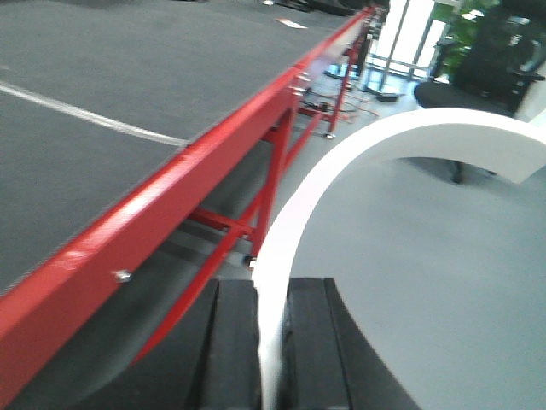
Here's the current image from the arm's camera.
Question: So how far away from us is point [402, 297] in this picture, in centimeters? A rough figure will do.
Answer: 243cm

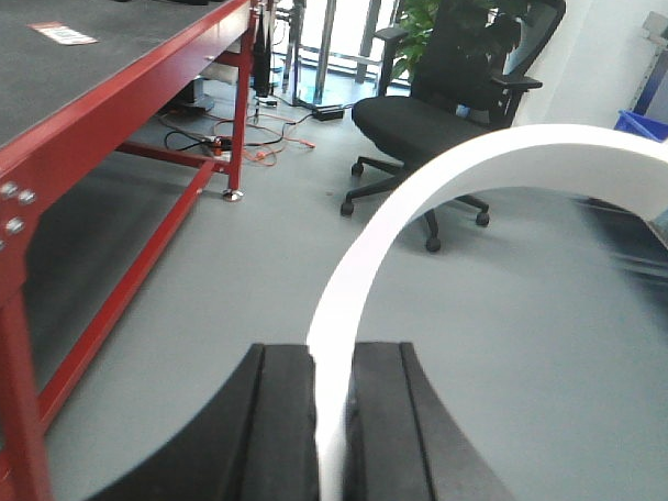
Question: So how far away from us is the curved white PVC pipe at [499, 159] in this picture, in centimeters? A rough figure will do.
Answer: 14cm

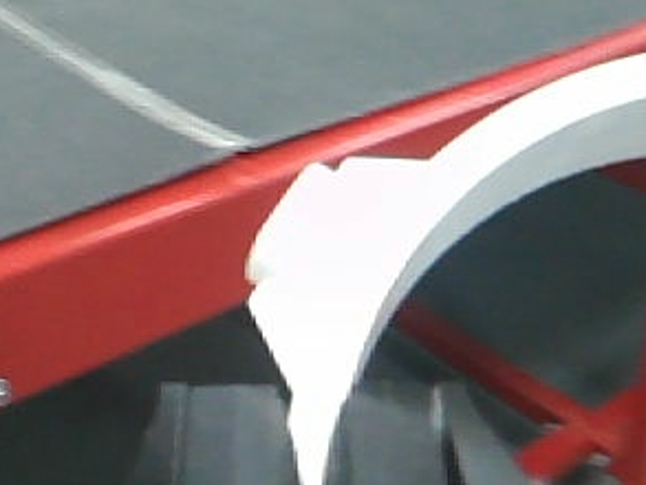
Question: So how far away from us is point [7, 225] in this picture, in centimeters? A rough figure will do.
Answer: 68cm

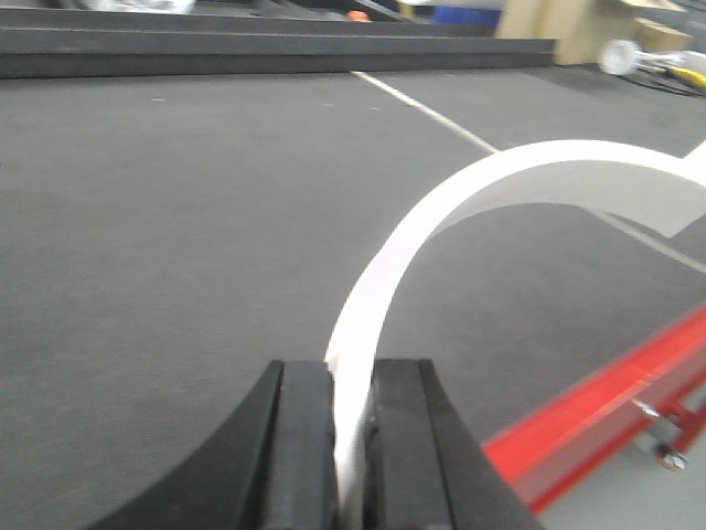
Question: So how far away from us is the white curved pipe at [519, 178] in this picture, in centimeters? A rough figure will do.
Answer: 16cm

